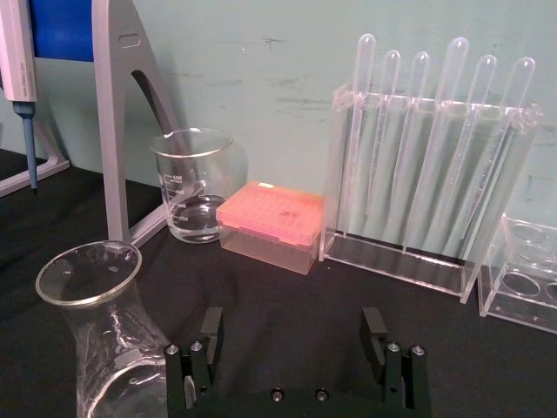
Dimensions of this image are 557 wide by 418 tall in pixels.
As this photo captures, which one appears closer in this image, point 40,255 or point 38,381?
point 38,381

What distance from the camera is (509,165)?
0.920 ft

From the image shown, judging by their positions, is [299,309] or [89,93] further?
[89,93]

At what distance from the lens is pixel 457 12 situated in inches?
11.22

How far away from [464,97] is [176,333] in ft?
1.108

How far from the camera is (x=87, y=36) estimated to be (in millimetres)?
334

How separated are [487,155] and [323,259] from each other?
0.195 metres

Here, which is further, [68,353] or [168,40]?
[168,40]

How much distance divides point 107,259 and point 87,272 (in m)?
0.011

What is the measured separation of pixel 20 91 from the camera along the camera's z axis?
35.3cm

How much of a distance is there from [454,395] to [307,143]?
27.9cm

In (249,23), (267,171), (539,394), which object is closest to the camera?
(539,394)

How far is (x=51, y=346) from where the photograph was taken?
29.2cm

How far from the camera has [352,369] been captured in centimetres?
27.7

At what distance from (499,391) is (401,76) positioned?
0.278 meters

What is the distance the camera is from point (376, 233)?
1.373 ft

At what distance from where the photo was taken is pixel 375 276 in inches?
14.48

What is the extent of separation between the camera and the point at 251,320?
31.9cm

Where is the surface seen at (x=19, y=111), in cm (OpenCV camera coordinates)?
(-27.5, -10.5, 36.3)

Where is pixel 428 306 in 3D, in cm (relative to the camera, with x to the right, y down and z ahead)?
(14.8, 9.5, 33.1)

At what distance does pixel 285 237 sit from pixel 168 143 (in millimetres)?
186

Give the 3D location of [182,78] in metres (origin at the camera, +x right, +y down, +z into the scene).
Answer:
(-0.118, -0.164, 0.430)

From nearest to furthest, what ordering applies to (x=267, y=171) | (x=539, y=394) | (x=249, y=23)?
1. (x=539, y=394)
2. (x=249, y=23)
3. (x=267, y=171)
